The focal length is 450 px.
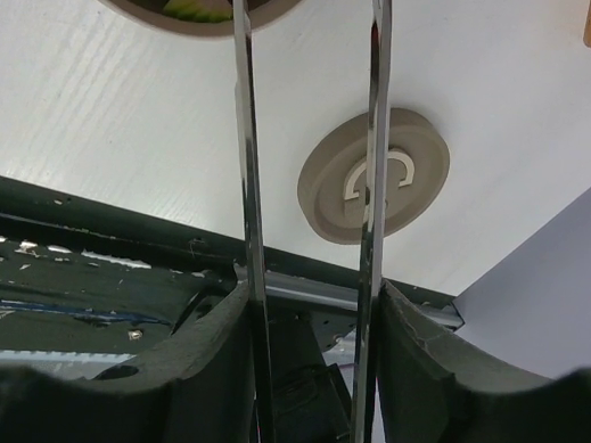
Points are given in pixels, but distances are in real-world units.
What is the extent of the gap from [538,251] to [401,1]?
43.6 cm

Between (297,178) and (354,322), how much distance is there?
9.34 inches

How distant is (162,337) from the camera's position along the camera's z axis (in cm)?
39.1

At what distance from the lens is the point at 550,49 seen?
0.306 metres

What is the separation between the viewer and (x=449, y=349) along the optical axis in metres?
0.084

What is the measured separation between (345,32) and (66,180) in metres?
0.180

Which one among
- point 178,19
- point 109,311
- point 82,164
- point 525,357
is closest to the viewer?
point 178,19

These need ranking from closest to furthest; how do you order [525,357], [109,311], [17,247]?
[17,247]
[109,311]
[525,357]

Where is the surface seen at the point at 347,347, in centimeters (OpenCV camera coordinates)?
(6.4, 15.5, 53.7)

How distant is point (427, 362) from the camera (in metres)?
0.076

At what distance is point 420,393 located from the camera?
0.071 meters

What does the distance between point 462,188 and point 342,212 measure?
0.129m

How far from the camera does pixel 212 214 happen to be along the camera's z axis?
31.7 cm

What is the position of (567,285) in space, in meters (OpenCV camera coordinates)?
(0.336, 0.079, 0.524)

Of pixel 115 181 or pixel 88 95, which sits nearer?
pixel 88 95

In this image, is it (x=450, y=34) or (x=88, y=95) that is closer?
(x=88, y=95)

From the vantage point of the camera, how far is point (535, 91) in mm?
331

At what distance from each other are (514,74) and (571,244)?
31.7cm

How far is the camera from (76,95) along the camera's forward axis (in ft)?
0.754

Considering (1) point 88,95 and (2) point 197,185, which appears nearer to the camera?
(1) point 88,95

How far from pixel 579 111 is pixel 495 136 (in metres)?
0.083

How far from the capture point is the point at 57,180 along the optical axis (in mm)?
260

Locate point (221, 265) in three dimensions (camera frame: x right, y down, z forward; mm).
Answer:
(-61, 37, 370)
